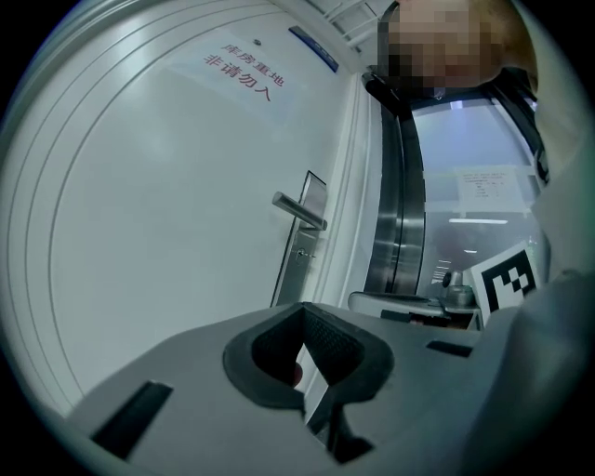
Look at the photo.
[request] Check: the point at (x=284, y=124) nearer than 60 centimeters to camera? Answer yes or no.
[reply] Yes.
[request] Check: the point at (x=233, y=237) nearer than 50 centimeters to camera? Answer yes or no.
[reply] Yes.
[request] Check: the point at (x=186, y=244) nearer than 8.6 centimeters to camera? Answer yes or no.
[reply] No.
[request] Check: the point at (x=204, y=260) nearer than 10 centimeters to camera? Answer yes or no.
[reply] No.
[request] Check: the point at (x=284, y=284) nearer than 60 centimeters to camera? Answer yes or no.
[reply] Yes.
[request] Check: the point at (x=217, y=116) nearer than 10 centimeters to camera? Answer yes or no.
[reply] No.
